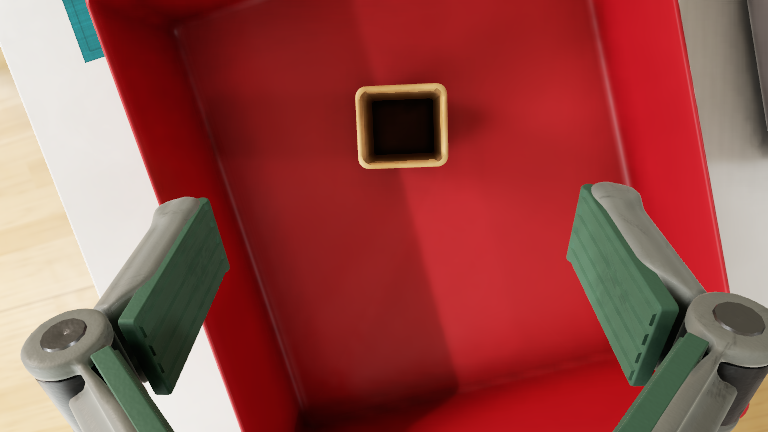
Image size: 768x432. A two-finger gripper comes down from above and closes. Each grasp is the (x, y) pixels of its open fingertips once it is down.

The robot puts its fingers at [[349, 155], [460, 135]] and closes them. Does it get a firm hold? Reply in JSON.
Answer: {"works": true}

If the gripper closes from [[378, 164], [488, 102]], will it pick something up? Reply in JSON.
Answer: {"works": false, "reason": "finger_hits_object"}

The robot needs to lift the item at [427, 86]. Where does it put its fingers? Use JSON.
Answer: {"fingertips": [[344, 128], [462, 125]]}

